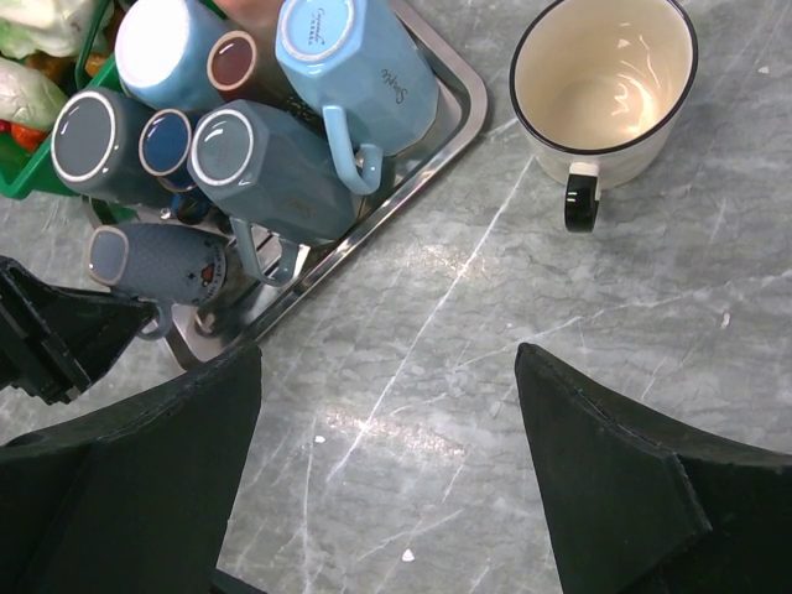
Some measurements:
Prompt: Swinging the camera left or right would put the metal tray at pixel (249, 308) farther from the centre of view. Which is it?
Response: Right.

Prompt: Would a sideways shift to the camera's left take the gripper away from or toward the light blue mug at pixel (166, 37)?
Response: Toward.

